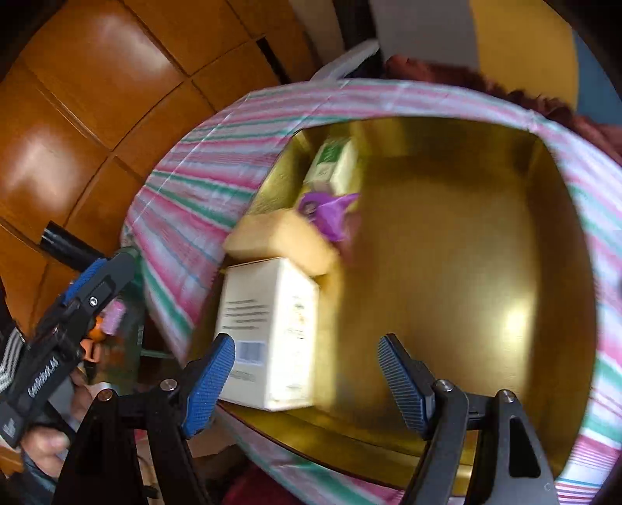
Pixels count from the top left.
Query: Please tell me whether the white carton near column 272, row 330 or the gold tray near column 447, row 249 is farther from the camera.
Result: gold tray
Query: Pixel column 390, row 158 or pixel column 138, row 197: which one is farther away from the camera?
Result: pixel column 138, row 197
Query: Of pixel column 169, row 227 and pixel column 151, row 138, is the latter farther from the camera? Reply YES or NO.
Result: YES.
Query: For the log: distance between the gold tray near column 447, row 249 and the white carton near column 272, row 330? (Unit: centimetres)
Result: 14.7
